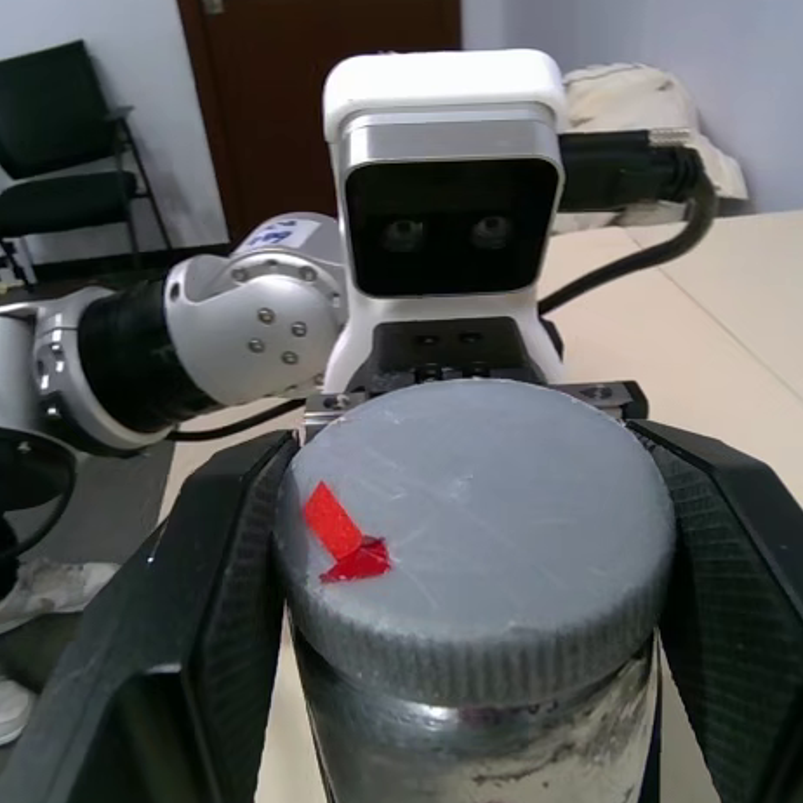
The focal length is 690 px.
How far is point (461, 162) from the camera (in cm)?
12.2
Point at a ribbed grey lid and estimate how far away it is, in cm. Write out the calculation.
Pixel: (518, 511)
Opposite edges: (277, 543), (671, 543)
Size in pixels = 671 − 277 = 394 px
Actual size ≈ 4.2 cm
Depth = focal length × actual size / size in pixels = 690 × 4.2 / 394 = 7.4 cm
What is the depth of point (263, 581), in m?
0.072
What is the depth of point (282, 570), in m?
0.074
